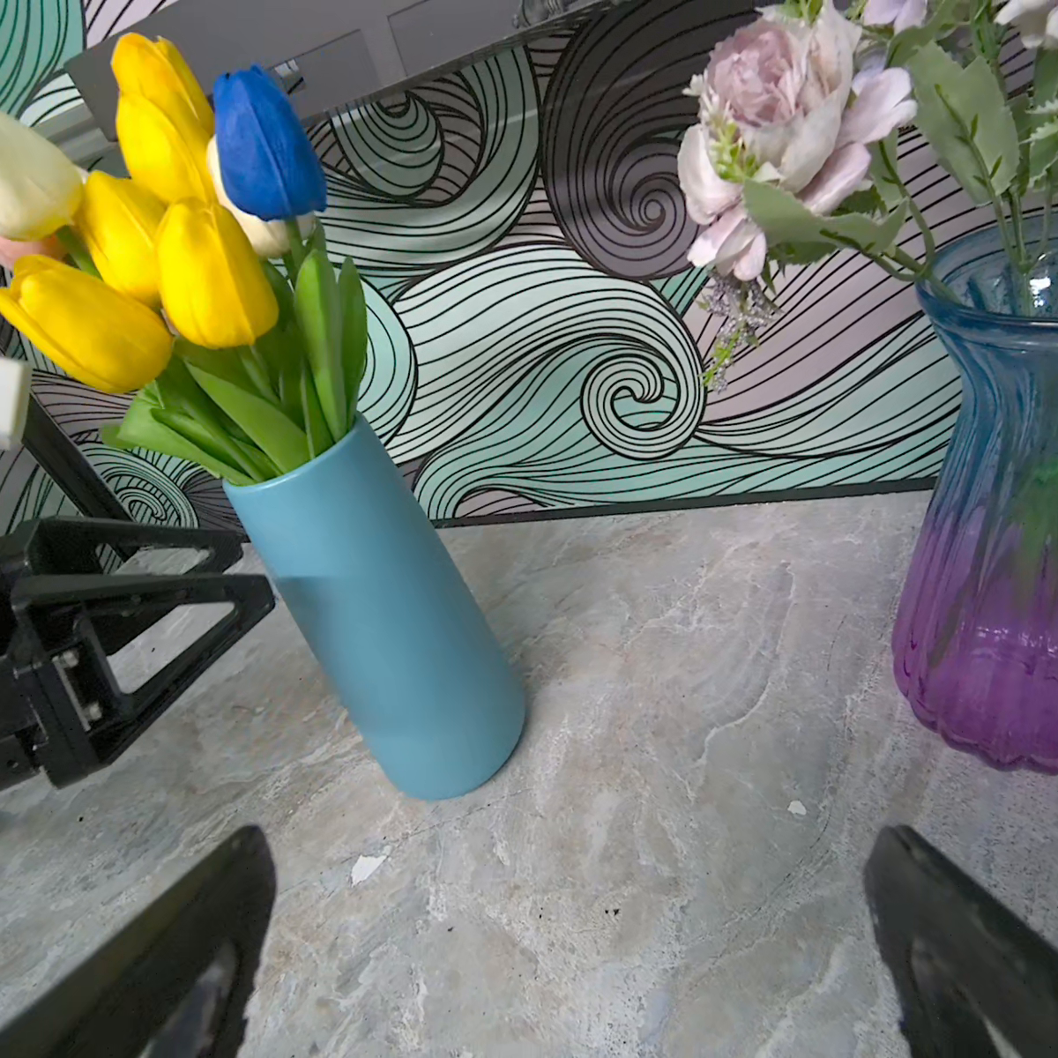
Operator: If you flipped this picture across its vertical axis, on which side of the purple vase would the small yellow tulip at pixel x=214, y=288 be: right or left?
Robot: Right.
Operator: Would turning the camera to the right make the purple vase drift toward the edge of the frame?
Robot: No.
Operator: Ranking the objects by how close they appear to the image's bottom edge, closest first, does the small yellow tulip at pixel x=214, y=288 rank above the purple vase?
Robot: No.
